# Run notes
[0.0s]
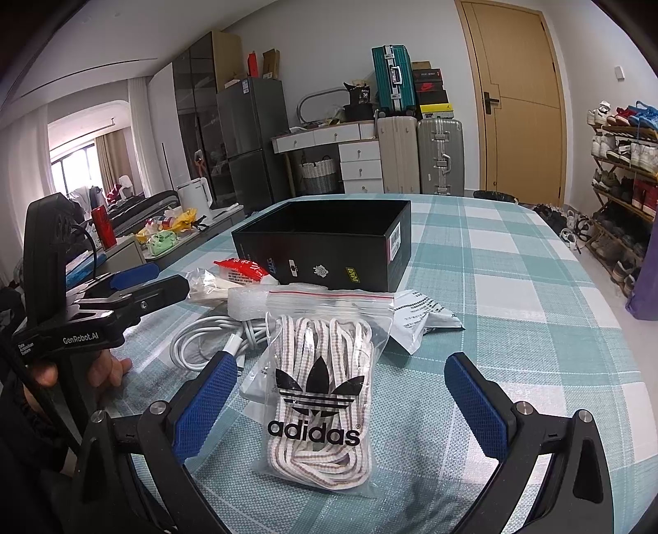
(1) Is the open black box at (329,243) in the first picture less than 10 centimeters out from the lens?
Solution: No.
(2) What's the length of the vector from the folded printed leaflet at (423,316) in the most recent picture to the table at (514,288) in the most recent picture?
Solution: 14.2 centimeters.
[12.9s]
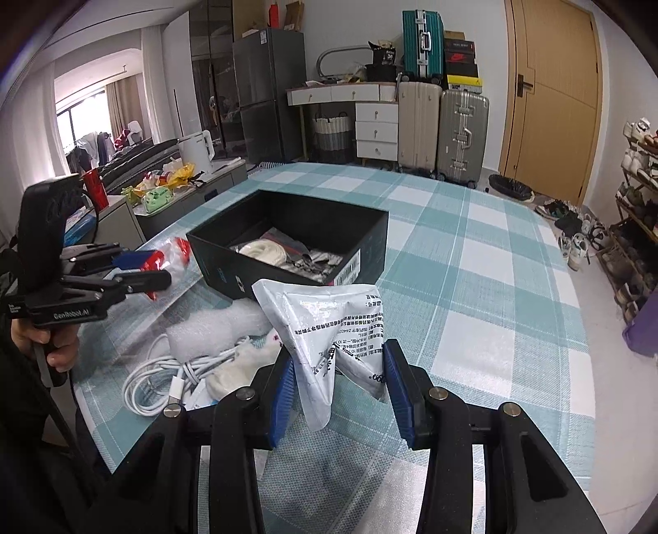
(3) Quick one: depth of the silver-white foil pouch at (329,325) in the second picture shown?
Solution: 10.9 centimeters.
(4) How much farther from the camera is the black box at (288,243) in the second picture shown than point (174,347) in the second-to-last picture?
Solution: 17.4 centimeters.
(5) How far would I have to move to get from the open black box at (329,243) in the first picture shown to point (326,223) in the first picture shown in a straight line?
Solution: 14.2 centimeters.
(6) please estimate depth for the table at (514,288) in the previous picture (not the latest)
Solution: 23.8 centimeters.
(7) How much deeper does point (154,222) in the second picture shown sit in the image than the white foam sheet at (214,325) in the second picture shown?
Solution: 61.5 centimeters.
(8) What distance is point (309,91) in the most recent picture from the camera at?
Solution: 171.9 centimeters.
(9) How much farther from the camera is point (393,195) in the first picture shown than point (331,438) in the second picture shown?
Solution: 47.0 centimeters.
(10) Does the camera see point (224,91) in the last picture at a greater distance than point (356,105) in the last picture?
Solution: Yes.
